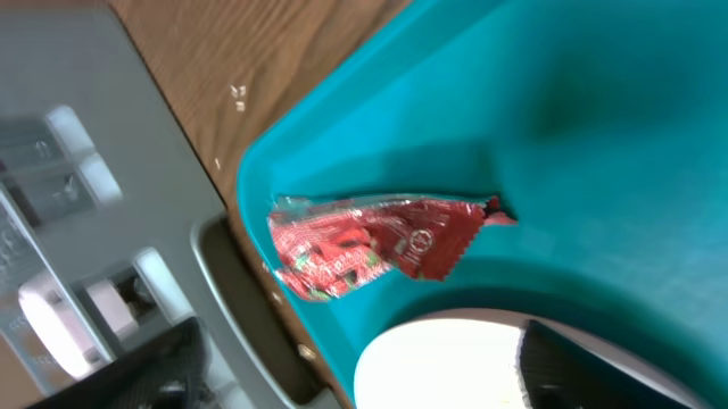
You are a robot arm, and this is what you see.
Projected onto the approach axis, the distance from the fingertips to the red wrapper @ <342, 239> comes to 7.1 cm.
